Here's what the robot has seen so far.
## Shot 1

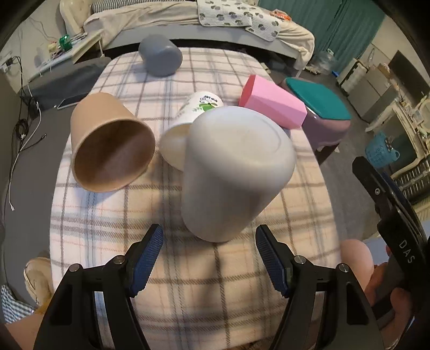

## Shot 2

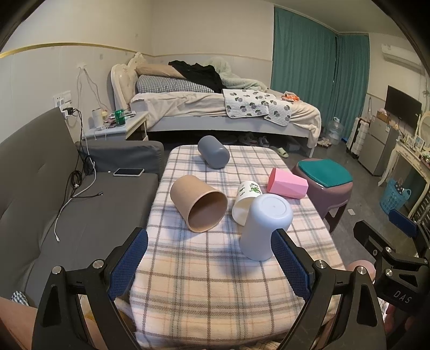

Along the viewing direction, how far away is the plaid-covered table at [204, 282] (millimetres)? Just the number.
227
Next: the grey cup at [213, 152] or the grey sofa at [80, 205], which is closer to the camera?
grey cup
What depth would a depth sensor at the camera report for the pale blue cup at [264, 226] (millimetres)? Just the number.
213
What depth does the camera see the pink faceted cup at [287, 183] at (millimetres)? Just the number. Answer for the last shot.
360
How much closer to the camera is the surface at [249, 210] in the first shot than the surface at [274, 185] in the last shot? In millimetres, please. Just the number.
274
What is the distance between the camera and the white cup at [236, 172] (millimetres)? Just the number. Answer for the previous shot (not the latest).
73
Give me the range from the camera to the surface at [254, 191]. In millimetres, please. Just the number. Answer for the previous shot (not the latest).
77
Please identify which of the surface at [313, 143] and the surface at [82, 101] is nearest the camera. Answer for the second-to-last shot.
surface at [82, 101]
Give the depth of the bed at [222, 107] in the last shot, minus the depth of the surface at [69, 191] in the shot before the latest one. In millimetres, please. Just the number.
1238
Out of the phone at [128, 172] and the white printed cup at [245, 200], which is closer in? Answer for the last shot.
white printed cup
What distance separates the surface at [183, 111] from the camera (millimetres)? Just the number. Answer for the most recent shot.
1392
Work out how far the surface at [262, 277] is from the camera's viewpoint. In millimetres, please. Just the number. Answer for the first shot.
152
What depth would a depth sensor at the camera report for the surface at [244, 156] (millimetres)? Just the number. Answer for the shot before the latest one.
73
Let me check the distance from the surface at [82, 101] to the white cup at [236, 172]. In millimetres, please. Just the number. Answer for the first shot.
184
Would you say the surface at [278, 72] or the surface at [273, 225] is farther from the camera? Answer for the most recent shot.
surface at [278, 72]
